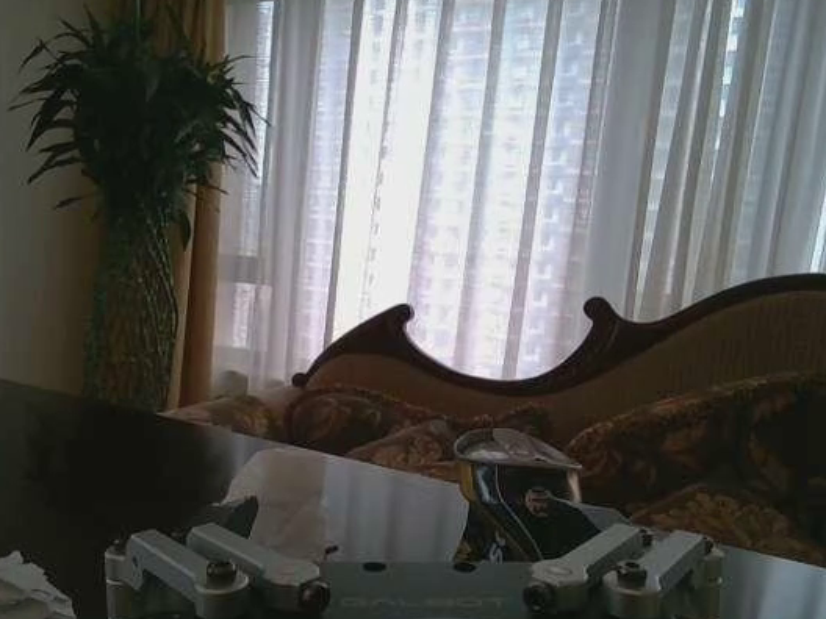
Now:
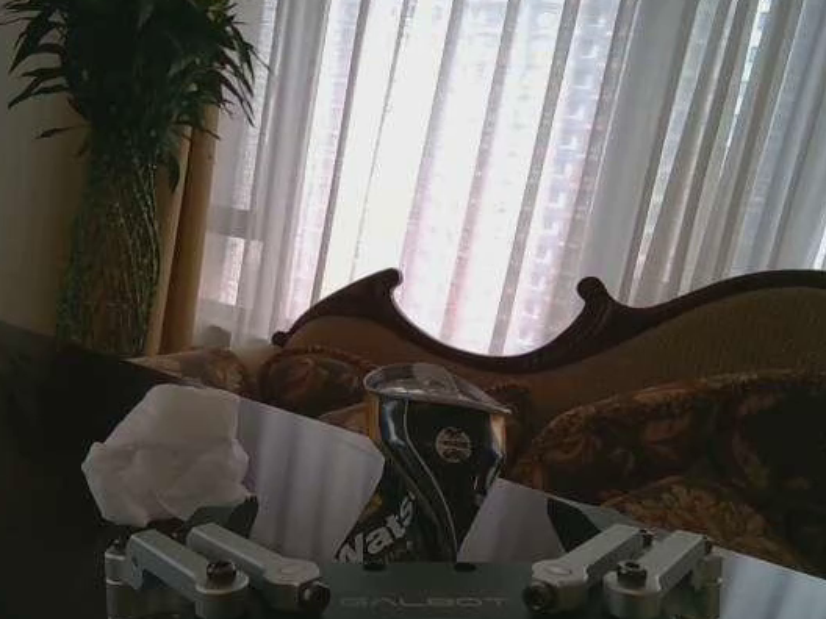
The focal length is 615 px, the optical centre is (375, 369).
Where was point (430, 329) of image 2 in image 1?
[444, 357]
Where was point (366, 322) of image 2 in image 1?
[383, 358]
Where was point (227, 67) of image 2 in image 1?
[229, 126]
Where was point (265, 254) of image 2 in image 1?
[275, 297]
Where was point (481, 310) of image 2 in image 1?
[490, 333]
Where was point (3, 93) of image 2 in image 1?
[22, 170]
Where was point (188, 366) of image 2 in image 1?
[217, 415]
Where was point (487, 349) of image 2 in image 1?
[500, 371]
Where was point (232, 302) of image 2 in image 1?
[246, 346]
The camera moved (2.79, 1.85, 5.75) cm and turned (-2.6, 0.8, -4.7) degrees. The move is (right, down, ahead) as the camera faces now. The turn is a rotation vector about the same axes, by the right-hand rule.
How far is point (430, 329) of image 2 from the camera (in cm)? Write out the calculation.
In image 1: (444, 357)
Lens distortion: small
Without the rotation = (444, 357) rotated by (2.6, -0.8, 4.7) degrees = (437, 334)
Parallax in x = 437 − 430 = 7 px, too small to triangulate
Estimated depth ≈ 232.5 cm
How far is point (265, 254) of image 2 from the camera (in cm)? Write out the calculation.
In image 1: (275, 297)
Lens distortion: small
Without the rotation = (275, 297) rotated by (2.6, -0.8, 4.7) degrees = (273, 260)
Parallax in x = 273 − 265 = 8 px, too small to triangulate
Estimated depth ≈ 262.9 cm
